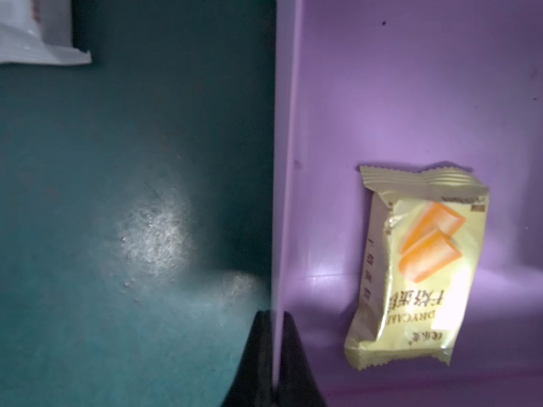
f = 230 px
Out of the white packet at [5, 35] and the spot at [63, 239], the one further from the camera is the spot at [63, 239].
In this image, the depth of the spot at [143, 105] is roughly 9.0 centimetres.
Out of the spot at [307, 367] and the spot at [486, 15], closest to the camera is the spot at [307, 367].
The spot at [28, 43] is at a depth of 7.5 centimetres.
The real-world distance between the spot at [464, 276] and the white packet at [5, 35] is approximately 18.3 centimetres.
